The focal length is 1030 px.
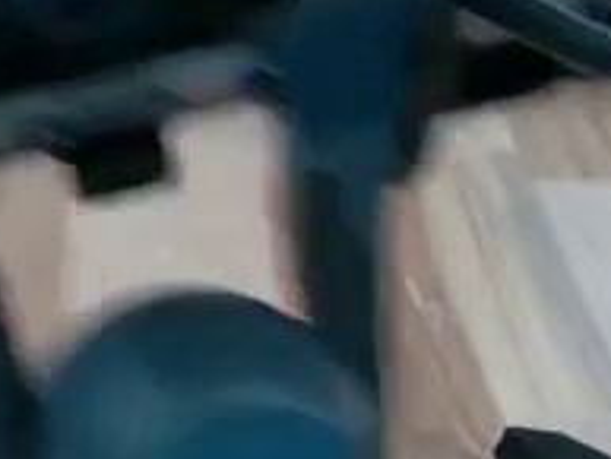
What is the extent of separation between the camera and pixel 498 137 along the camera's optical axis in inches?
22.22

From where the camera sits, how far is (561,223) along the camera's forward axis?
50.4 cm

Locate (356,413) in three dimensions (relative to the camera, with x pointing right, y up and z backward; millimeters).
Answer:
(6, -22, -123)

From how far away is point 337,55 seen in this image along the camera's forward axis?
0.529ft

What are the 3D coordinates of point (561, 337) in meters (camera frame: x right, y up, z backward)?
(0.101, -0.044, -0.434)

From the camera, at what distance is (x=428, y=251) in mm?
478

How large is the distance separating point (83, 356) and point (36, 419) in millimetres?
17

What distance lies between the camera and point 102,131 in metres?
0.187

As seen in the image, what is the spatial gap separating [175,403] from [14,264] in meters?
0.351

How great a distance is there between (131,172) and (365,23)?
0.062m

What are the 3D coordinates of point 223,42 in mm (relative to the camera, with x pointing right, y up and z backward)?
(-15, 32, -179)

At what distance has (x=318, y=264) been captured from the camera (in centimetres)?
15.6

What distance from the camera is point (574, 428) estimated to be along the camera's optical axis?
1.286ft

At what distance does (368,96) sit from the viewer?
164mm

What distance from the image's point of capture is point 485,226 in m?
0.497
